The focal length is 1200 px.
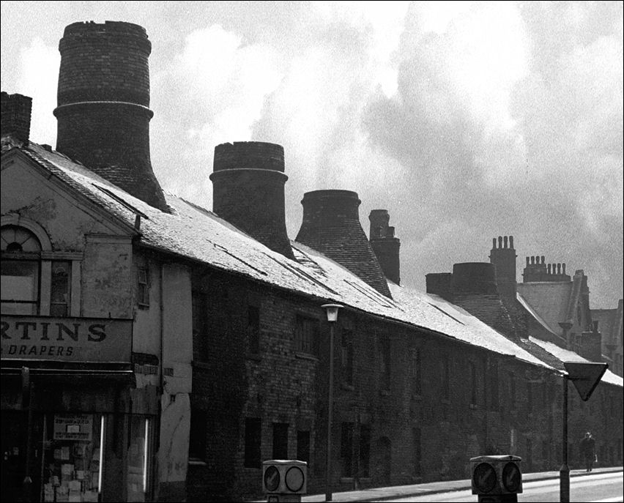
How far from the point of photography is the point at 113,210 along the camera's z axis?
79.2 feet

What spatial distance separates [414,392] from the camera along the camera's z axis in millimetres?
40156

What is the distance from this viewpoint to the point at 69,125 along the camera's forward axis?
31406 millimetres

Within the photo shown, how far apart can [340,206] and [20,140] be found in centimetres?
2359

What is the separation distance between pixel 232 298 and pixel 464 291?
3690 centimetres

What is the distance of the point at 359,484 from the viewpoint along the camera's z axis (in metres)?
34.2

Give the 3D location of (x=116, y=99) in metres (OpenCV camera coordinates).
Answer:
(-5.10, -3.96, 31.27)

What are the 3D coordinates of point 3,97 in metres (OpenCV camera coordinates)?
(-6.79, -3.38, 26.44)

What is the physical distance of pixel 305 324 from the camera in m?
32.3

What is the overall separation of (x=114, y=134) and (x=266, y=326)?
21.3 ft

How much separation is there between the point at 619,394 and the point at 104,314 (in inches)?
2207

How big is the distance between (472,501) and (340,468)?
6306 mm

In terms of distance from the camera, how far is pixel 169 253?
24734mm

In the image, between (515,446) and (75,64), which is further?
(515,446)

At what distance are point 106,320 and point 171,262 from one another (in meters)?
2.45

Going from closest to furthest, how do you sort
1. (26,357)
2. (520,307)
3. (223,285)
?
(26,357) < (223,285) < (520,307)

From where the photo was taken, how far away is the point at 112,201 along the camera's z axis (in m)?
25.9

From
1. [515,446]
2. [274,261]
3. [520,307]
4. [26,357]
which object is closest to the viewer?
[26,357]

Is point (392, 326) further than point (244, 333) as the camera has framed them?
Yes

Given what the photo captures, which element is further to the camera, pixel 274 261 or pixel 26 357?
pixel 274 261

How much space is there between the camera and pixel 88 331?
23344mm

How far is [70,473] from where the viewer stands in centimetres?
2267

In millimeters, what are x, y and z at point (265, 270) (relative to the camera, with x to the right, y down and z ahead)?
(-1167, 478, 30141)
